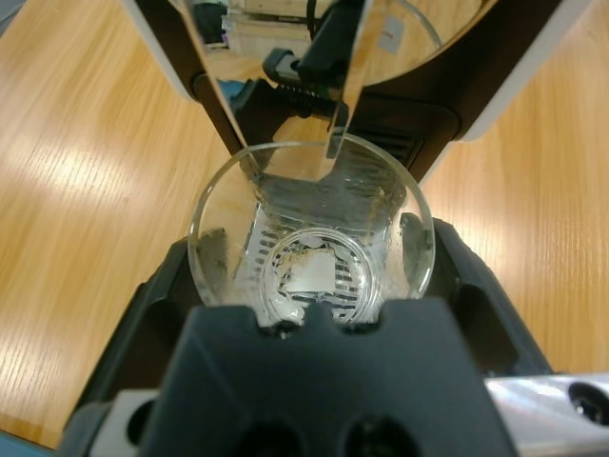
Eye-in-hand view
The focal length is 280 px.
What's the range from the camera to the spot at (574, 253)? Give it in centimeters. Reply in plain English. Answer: Approximately 19.4 centimeters.
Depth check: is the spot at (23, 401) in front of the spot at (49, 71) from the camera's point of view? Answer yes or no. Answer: yes
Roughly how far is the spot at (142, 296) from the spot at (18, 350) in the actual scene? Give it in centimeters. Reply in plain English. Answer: approx 19.2 centimeters
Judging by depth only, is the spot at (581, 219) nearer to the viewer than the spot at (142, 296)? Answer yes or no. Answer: no
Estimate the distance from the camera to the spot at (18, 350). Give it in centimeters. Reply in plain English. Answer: The spot at (18, 350) sits about 18.7 centimeters away.
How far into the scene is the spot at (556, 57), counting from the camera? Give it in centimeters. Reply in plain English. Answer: Approximately 23.9 centimeters.
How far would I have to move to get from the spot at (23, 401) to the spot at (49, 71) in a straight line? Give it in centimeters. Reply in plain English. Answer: Around 27.9 centimeters.
